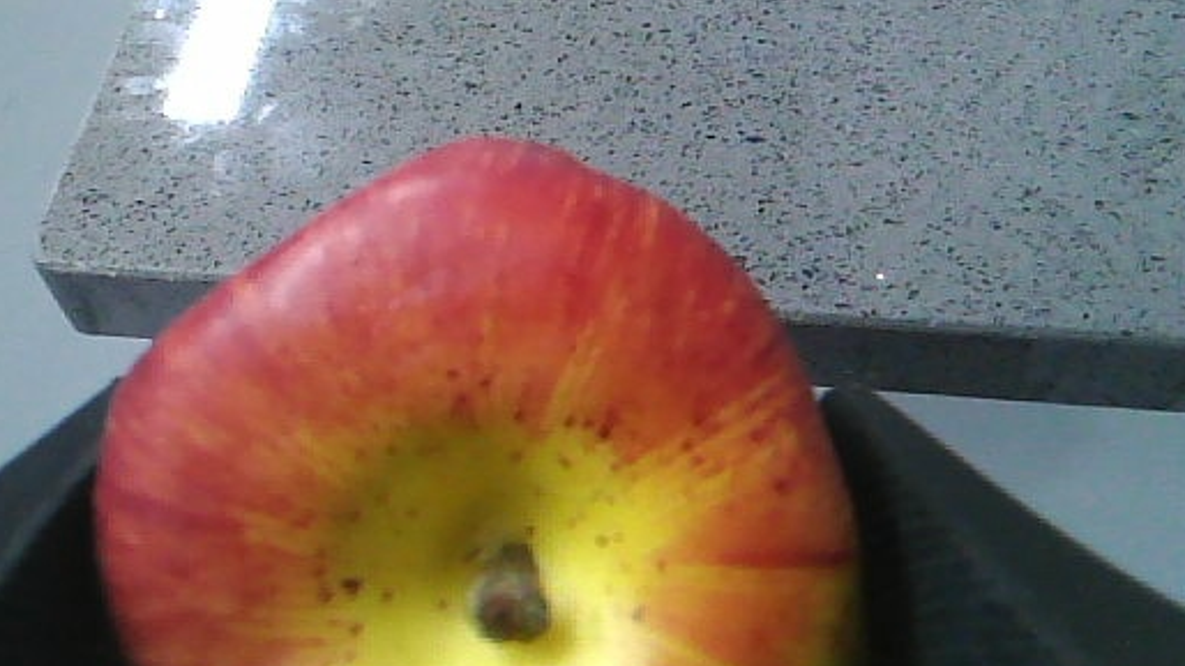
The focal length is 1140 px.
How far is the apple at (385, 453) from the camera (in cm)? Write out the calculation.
True size ≈ 6.1 cm
Edge pixels: (102, 453), (833, 453)
Size in pixels = 833 − 102 = 731 px
Depth = focal length × true size / size in pixels = 1140 × 6.1 / 731 = 9.5 cm
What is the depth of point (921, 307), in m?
0.32
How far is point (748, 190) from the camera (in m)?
0.35
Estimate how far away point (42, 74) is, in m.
1.61
